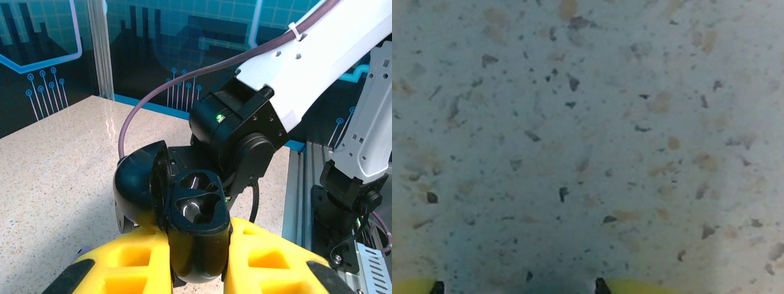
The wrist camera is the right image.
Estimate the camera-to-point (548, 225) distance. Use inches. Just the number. 3.7
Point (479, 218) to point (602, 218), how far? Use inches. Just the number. 0.8
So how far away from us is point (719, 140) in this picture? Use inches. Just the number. 3.6
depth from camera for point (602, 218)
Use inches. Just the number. 3.7
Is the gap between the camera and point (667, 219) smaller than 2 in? No
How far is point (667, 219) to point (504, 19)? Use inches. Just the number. 1.7
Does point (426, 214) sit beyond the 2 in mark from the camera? Yes
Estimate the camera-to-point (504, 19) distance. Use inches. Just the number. 3.2
